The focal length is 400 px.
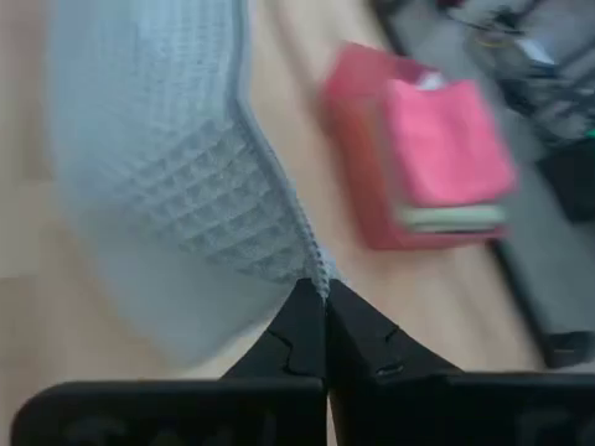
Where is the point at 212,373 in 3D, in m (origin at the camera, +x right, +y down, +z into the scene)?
(-0.069, 0.121, 0.321)

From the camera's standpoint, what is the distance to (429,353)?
68mm

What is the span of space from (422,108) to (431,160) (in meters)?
0.067

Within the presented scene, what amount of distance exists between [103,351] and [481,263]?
0.485 metres

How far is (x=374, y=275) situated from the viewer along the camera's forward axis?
45.9 cm

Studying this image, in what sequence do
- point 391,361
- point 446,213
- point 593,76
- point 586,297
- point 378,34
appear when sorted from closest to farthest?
point 391,361
point 446,213
point 378,34
point 586,297
point 593,76

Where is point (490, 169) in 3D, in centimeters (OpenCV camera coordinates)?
(22.2, -6.2, 47.8)

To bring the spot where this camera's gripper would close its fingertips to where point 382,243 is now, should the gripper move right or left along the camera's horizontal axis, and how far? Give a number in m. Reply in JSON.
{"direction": "right", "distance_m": 0.089}

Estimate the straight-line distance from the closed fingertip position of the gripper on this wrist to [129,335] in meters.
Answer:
0.246

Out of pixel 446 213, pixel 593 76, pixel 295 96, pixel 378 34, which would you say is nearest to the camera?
pixel 446 213

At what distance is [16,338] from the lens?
0.266 m

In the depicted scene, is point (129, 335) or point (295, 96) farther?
point (295, 96)

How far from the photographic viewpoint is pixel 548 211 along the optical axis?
8.438ft

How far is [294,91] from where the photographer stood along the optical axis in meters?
0.515

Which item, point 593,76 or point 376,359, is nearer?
point 376,359

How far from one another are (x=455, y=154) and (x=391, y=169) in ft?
0.296

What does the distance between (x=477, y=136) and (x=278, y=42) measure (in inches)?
11.05

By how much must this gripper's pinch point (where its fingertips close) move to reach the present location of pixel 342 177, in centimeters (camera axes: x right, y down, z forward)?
(4.9, -7.4, 38.6)

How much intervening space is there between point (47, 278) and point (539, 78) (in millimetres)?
3629

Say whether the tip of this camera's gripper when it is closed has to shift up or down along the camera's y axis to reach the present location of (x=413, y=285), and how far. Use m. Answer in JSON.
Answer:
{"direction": "down", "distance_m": 0.055}

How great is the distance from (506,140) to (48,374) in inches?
115.44

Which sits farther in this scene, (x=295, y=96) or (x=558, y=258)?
(x=558, y=258)

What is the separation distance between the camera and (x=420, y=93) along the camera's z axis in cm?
48.4

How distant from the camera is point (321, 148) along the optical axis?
0.498 metres

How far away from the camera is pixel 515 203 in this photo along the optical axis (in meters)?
2.413

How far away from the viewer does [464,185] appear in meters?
0.463

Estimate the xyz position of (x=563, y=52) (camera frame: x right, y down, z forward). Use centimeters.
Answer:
(197.6, -127.1, 309.9)
